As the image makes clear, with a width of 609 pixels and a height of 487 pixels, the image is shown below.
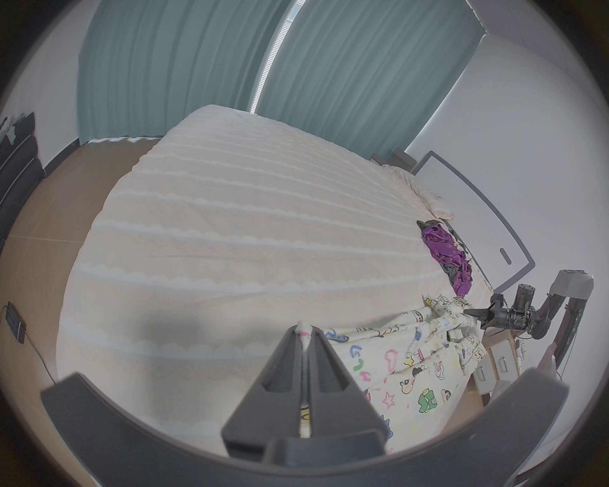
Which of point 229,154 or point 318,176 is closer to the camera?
point 229,154

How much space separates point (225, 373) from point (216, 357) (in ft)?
0.061

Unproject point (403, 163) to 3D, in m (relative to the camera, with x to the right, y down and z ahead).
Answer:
(1.150, -0.918, 1.588)

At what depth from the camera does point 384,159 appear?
5.687 feet

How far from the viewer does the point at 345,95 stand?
110.0 cm

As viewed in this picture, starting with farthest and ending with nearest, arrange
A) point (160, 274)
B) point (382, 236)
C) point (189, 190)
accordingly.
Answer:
point (382, 236)
point (189, 190)
point (160, 274)

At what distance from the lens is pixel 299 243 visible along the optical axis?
11.51 inches

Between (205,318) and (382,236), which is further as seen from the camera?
(382,236)

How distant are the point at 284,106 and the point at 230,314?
4.961 feet

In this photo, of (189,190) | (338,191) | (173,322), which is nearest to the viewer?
(173,322)

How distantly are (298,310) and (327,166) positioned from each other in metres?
0.606

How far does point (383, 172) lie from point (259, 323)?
1.431m

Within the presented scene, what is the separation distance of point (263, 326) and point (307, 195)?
330 millimetres

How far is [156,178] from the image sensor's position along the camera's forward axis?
0.799 feet

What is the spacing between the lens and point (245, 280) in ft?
0.681

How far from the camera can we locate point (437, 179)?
1.325 metres

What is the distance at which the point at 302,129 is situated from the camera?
1.293 meters

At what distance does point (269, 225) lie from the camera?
29.0 cm

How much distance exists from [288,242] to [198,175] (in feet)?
0.797

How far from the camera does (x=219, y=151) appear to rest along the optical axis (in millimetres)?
391

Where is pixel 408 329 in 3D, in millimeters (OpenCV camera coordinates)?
(143, 117, 185)

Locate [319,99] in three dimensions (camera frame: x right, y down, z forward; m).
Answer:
(0.134, -1.204, 1.101)
